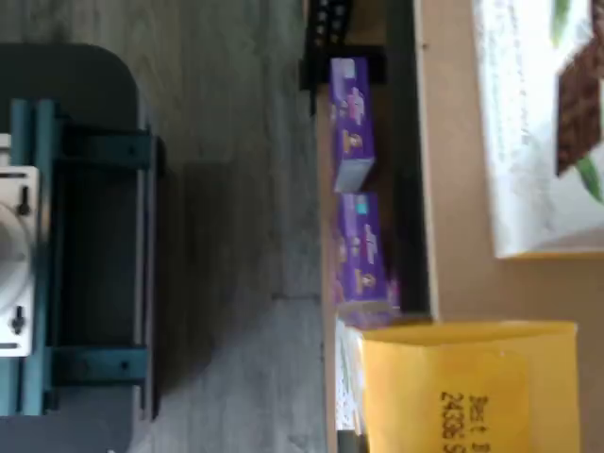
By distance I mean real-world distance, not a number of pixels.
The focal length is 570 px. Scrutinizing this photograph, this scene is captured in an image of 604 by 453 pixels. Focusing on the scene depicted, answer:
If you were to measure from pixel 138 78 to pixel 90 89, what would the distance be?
38.2 centimetres

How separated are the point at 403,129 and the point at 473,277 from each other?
0.095 metres

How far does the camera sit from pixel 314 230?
1.010 meters

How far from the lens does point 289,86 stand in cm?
105.2

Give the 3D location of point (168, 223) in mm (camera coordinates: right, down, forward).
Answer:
(-248, -24, 996)

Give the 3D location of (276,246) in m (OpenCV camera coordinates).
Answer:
(-0.060, 0.018, 1.000)

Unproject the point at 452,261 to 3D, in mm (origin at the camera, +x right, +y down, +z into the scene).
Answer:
(67, 12, 267)

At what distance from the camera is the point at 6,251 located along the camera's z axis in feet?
1.829

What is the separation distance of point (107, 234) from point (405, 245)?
1.449 feet

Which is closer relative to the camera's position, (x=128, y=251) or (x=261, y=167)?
(x=128, y=251)

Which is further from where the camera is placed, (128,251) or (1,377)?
(128,251)

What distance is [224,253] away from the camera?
3.256ft

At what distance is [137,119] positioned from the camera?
0.678m

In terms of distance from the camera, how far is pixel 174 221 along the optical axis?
3.271ft

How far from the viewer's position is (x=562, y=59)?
0.195 m

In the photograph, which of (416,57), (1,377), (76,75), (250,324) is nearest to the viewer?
(416,57)

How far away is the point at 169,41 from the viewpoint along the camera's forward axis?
3.451 ft

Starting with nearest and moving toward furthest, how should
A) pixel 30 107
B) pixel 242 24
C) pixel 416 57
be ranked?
pixel 416 57 → pixel 30 107 → pixel 242 24

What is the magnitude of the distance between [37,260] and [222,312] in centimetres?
43.3

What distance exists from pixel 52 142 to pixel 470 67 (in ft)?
1.530

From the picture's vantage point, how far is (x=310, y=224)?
101.1 cm

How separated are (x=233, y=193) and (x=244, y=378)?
1.052 feet

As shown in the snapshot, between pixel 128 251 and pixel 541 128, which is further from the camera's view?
pixel 128 251
